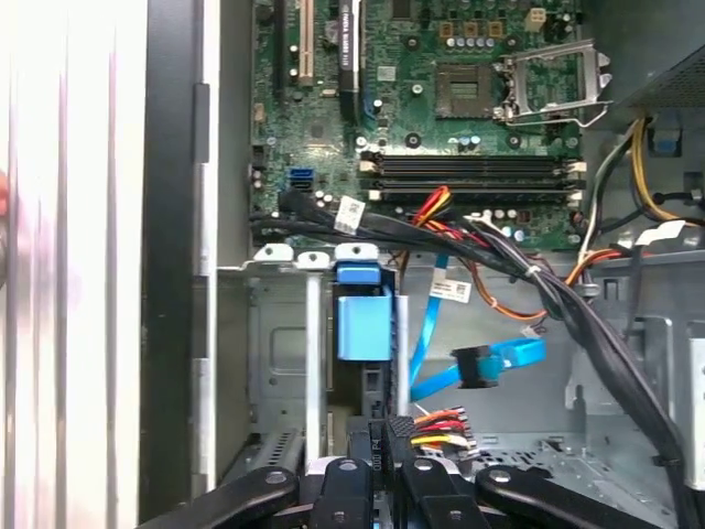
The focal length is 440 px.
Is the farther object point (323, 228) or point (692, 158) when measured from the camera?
point (692, 158)

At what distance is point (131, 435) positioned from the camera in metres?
0.340

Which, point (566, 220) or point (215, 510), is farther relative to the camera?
point (566, 220)

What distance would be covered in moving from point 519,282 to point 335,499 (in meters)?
0.278

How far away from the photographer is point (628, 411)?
0.211m

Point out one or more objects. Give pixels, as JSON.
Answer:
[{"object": "loose blue data cable", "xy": [485, 364]}]

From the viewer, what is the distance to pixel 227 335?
0.276 meters

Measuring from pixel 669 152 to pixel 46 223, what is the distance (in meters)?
0.492

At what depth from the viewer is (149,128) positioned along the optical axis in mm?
167

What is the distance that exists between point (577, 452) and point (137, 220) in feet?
1.251

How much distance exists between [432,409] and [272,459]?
131mm

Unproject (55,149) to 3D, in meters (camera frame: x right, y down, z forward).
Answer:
(-0.236, -0.096, 0.347)

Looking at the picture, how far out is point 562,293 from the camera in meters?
0.256

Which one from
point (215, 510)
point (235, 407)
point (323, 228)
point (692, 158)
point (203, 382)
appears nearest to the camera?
point (215, 510)

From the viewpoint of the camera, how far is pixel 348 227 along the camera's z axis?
25.3cm

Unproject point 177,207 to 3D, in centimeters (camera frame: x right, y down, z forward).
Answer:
(-6.5, -2.3, 16.6)

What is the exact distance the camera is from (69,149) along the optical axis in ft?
1.139

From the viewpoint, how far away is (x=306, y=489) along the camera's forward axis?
0.106m
